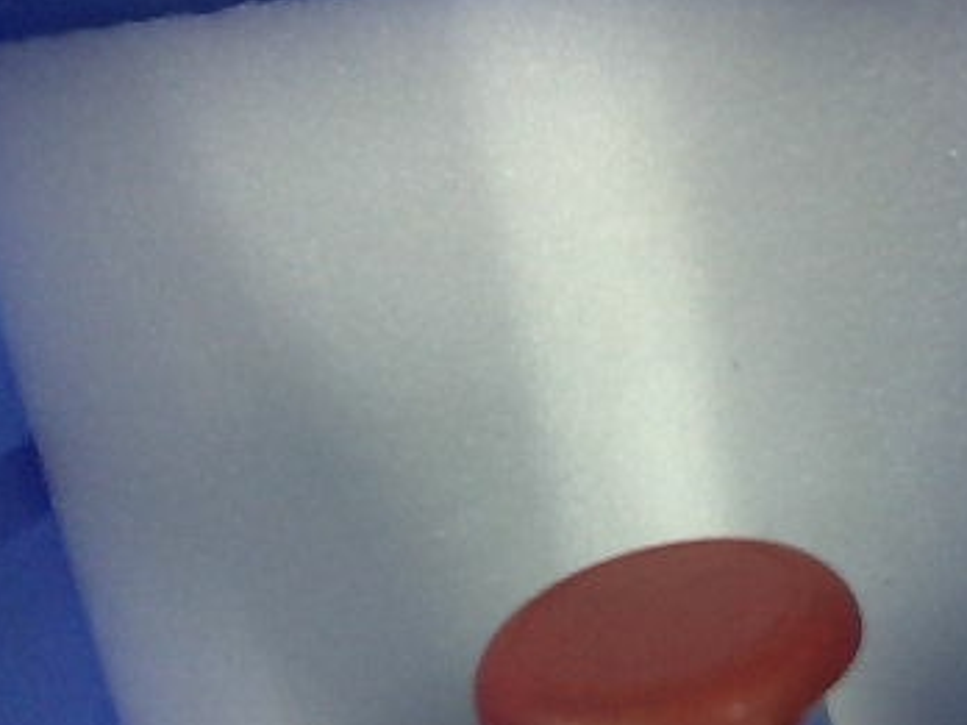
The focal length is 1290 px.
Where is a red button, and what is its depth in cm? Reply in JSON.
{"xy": [673, 662], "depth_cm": 12.9}
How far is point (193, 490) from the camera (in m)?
0.183
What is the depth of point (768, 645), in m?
0.130
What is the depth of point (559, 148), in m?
0.166
